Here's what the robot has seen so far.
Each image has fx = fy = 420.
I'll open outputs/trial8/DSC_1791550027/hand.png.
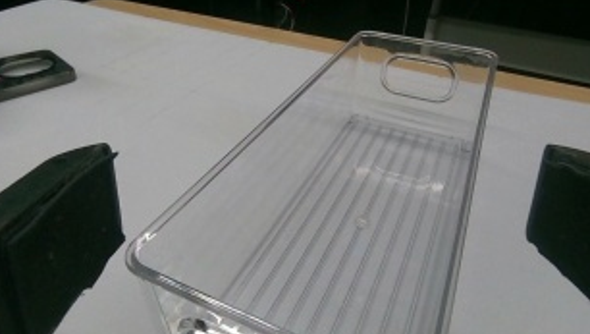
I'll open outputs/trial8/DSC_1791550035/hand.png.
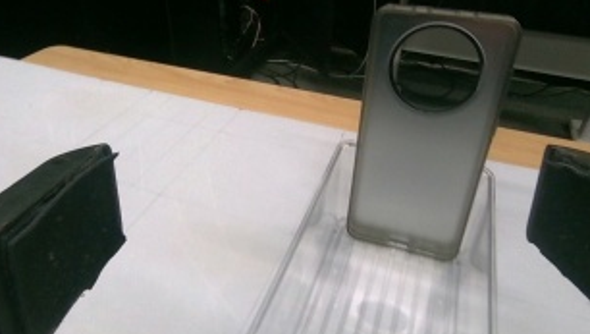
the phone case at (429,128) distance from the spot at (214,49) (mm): 1606
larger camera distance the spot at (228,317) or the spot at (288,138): spot at (288,138)
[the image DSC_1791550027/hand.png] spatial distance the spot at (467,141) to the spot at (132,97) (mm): 291
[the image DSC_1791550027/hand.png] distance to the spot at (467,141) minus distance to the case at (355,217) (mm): 64
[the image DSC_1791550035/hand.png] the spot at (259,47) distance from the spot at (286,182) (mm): 1799
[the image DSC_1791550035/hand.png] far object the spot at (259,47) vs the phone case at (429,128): spot at (259,47)
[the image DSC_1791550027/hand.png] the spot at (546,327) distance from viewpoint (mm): 204
